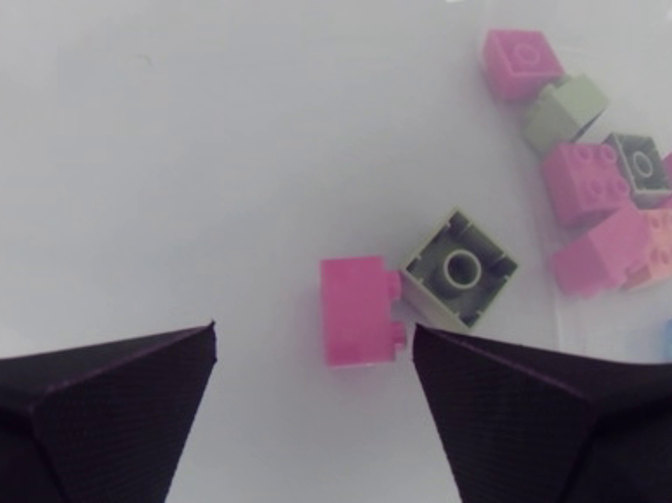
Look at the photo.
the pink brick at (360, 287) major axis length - 30 mm
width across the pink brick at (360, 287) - 19 mm
